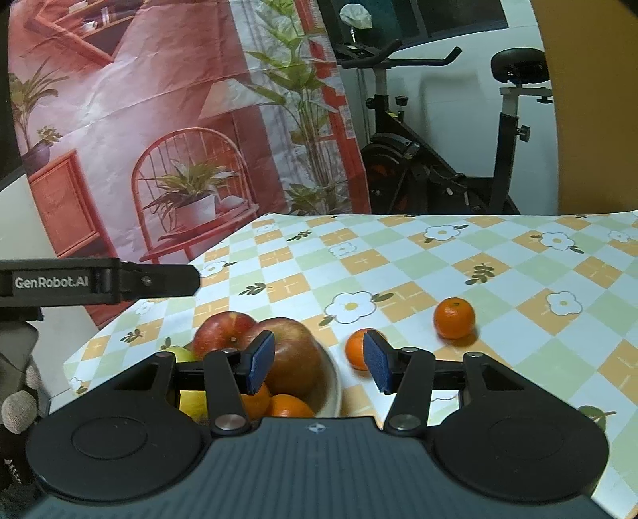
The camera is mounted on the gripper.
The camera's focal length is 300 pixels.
| nearer to lens (the surface at column 262, row 200 / the surface at column 169, row 309) | surface at column 169, row 309 |
| depth difference (the tablecloth at column 398, row 272 farther than the white bowl at column 333, row 385) (centimeters) | 15.3 |
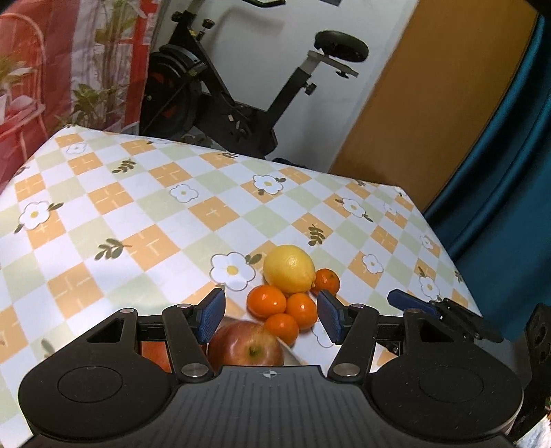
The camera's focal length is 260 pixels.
| nearer to lens (the red apple at column 246, row 348 / the flowered tablecloth at column 144, row 214) | red apple |
| depth difference (the surface at column 414, row 146 farther than the surface at column 183, row 337) (centimeters) | 51.0 |
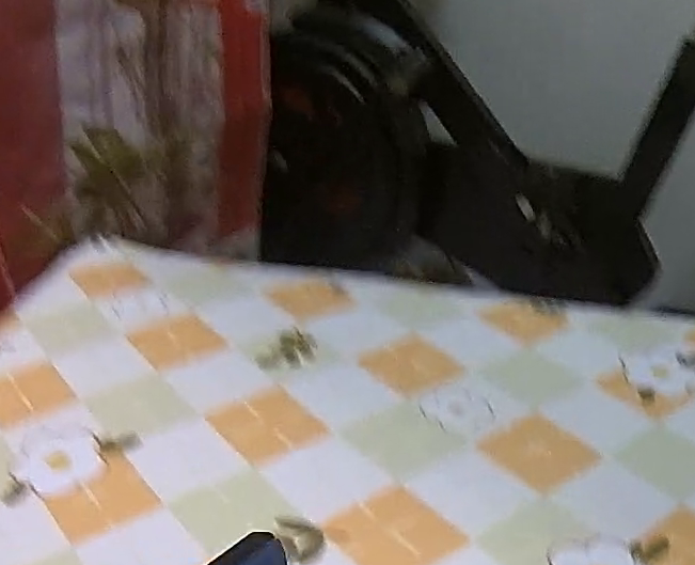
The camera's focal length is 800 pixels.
| nearer to lens (the surface at column 598, row 219 / the surface at column 662, row 334) | surface at column 662, row 334 |
| depth difference (the surface at column 539, row 263 farther than the surface at column 485, row 168) (centimeters) | 21.1 |
